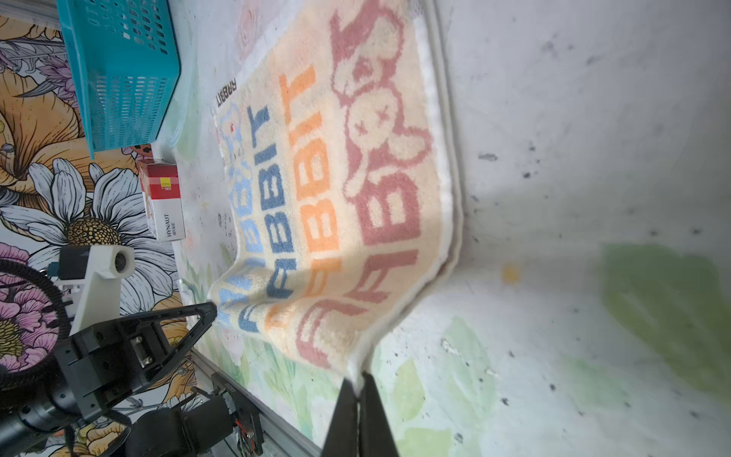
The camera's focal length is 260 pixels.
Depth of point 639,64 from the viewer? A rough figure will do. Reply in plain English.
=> Along the camera's viewing axis, point 639,64 is 8 centimetres out.
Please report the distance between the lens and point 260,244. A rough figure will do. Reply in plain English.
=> Point 260,244 lies at roughly 26 centimetres from the camera.
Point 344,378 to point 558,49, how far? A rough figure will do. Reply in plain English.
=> From point 344,378 to point 558,49 it is 13 centimetres.
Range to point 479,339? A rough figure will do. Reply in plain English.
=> The range from the camera to point 479,339 is 13 centimetres.
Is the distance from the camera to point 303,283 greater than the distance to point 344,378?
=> yep
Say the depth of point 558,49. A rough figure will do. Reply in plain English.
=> Judging by eye, point 558,49 is 9 centimetres from the camera.
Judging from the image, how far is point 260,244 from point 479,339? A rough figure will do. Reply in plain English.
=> The distance from point 260,244 to point 479,339 is 21 centimetres.
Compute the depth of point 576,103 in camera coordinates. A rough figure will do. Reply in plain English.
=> The scene depth at point 576,103 is 9 centimetres.
